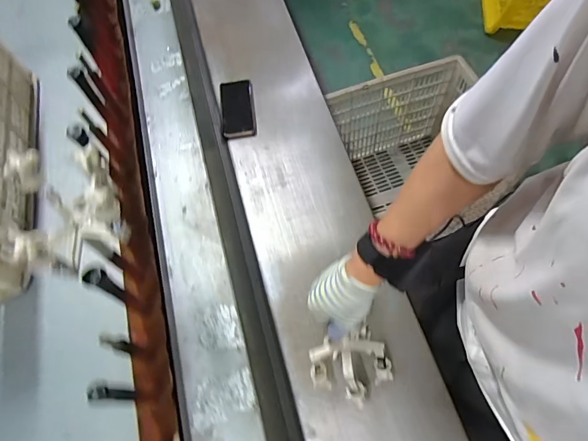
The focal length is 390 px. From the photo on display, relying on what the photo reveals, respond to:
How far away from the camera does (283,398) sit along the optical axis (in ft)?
2.111

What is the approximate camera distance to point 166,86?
715 mm

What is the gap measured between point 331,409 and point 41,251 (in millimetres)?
491

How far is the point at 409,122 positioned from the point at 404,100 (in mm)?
131

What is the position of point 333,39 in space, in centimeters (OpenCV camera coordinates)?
(17.4, -80.0, 170.0)

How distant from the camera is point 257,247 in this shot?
77.0cm

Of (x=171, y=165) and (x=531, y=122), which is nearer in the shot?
(x=531, y=122)

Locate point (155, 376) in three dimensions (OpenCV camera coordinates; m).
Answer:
(-0.172, 0.193, 0.480)

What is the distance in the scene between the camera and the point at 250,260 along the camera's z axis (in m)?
0.757

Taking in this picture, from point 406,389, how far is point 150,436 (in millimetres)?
400

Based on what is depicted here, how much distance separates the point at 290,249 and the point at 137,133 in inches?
13.46

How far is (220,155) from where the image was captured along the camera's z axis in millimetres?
840

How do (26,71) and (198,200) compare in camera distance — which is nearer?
(198,200)

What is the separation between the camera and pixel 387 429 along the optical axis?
61.1cm

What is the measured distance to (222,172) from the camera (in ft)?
2.686

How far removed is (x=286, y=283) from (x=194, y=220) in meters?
0.222

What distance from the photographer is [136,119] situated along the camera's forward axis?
25.99 inches

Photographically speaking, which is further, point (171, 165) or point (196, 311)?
point (171, 165)

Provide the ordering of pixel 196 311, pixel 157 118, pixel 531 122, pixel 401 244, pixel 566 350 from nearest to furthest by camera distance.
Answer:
pixel 566 350 < pixel 531 122 < pixel 401 244 < pixel 196 311 < pixel 157 118

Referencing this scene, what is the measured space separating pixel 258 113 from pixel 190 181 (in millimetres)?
342

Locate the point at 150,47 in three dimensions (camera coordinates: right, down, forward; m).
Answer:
(-0.282, -0.340, 0.760)

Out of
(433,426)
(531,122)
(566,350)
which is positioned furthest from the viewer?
(433,426)

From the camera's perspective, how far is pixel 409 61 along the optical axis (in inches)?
79.54
